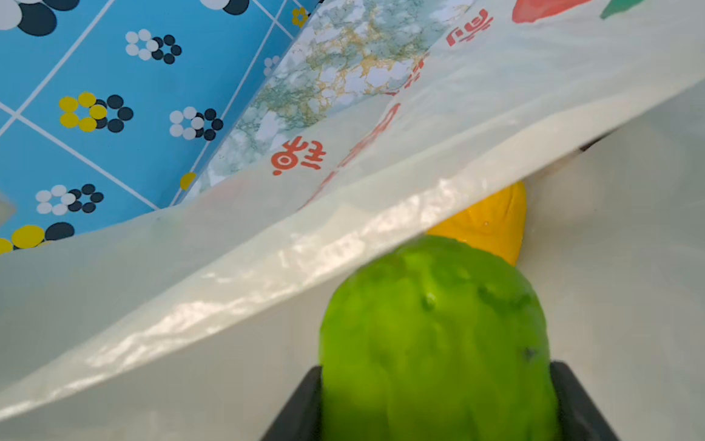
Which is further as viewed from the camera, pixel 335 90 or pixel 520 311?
pixel 335 90

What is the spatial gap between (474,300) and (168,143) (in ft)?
2.078

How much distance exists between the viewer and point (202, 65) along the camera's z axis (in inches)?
24.44

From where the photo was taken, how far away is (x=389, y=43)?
46.4 cm

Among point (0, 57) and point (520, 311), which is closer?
point (520, 311)

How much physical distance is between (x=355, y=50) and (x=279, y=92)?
0.126 metres

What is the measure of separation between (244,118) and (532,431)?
22.47 inches

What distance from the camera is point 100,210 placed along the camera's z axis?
2.030ft

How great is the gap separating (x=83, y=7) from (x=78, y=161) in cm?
17.7

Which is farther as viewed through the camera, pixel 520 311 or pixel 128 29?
pixel 128 29

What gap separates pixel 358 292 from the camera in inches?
3.52

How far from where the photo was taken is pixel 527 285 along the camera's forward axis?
0.086 m

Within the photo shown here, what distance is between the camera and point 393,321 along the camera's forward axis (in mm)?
82

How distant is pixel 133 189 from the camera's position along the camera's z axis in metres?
0.632

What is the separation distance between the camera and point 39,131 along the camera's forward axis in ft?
1.797

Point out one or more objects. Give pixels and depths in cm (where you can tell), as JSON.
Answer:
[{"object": "green fruit", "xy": [437, 355], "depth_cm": 7.7}, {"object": "yellow fruit", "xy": [490, 217]}]

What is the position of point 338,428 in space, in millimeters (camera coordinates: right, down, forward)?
(-1, 36, 85)

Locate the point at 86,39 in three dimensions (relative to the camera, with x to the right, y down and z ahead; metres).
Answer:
(-0.314, -0.210, 0.536)
